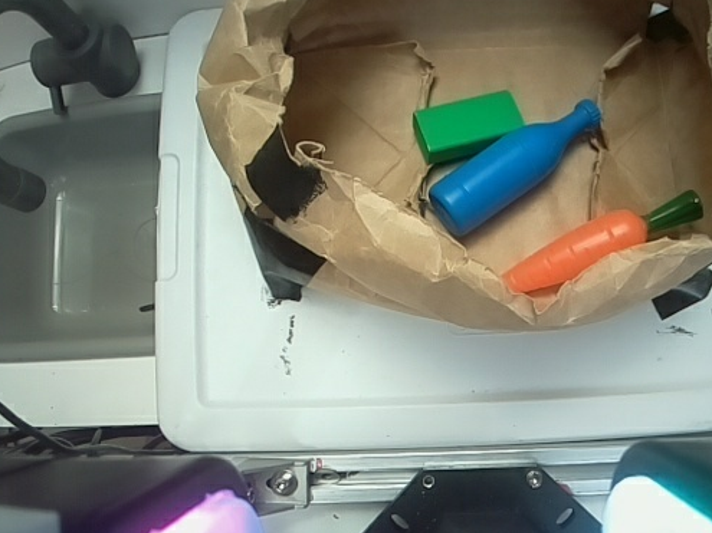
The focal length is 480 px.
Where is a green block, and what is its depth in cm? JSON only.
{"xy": [468, 122], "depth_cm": 27.4}
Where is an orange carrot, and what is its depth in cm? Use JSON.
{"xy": [583, 250], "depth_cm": 26.0}
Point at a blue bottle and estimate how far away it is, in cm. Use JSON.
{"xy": [509, 171], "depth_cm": 26.2}
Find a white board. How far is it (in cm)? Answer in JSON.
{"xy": [455, 378], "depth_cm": 28.6}
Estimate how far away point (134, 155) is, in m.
0.360
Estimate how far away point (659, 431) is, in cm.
27.9
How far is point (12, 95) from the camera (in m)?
0.335
